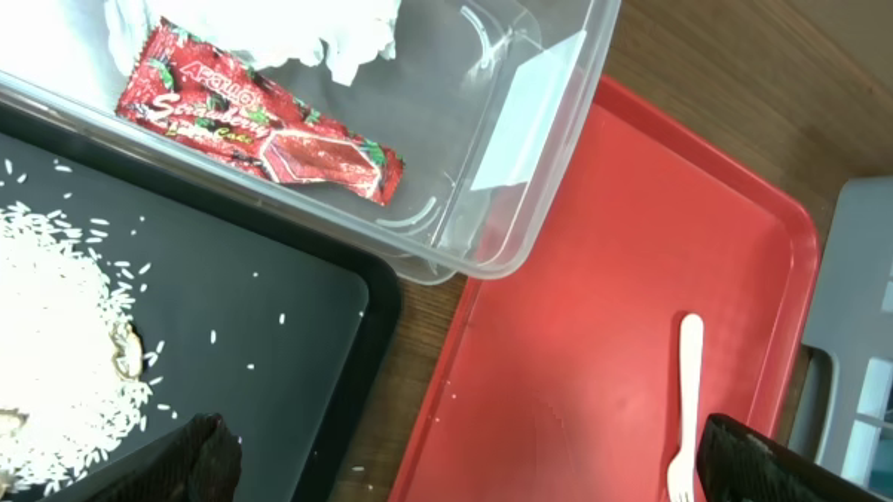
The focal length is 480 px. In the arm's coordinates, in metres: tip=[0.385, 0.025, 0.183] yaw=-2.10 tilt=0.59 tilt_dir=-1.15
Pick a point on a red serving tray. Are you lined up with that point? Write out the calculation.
Red serving tray: pixel (673, 238)
Where the gripper would land: (343, 331)
Error right in the image ≈ 0.243 m
Error up in the image ≈ 0.062 m
Image right, in the arm's axes = (cos(yaw), sin(yaw)) = (cos(-2.10), sin(-2.10)) = (-0.505, -0.863)
Image up, in the arm's axes = (-sin(yaw), cos(yaw)) = (0.863, -0.505)
Move = error right × image right + error up × image up = 0.243 × (-0.505, -0.863) + 0.062 × (0.863, -0.505) = (-0.069, -0.241) m
New position = tip + move = (0.385, 0.025) + (-0.069, -0.241) = (0.316, -0.216) m
Distance to move = √((-0.069)² + (-0.241)²) = 0.251 m
Lined up (within 0.02 m)? 0.251 ≥ 0.02, so no
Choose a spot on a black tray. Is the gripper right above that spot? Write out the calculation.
Black tray: pixel (208, 239)
Where the gripper would land: (343, 331)
Error right in the image ≈ -0.070 m
Error up in the image ≈ 0.050 m
Image right, in the arm's axes = (cos(yaw), sin(yaw)) = (cos(-2.10), sin(-2.10)) = (-0.505, -0.863)
Image up, in the arm's axes = (-sin(yaw), cos(yaw)) = (0.863, -0.505)
Move = error right × image right + error up × image up = -0.070 × (-0.505, -0.863) + 0.050 × (0.863, -0.505) = (0.079, 0.035) m
New position = tip + move = (0.385, 0.025) + (0.079, 0.035) = (0.464, 0.060) m
Distance to move = √(0.079² + 0.035²) = 0.086 m
Lined up (within 0.02 m)? 0.086 ≥ 0.02, so no
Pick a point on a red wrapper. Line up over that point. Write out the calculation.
Red wrapper: pixel (195, 97)
Where the gripper would land: (343, 331)
Error right in the image ≈ -0.075 m
Error up in the image ≈ 0.118 m
Image right, in the arm's axes = (cos(yaw), sin(yaw)) = (cos(-2.10), sin(-2.10)) = (-0.505, -0.863)
Image up, in the arm's axes = (-sin(yaw), cos(yaw)) = (0.863, -0.505)
Move = error right × image right + error up × image up = -0.075 × (-0.505, -0.863) + 0.118 × (0.863, -0.505) = (0.140, 0.005) m
New position = tip + move = (0.385, 0.025) + (0.140, 0.005) = (0.525, 0.030) m
Distance to move = √(0.140² + 0.005²) = 0.140 m
Already lined up (within 0.02 m)? 0.140 ≥ 0.02, so no
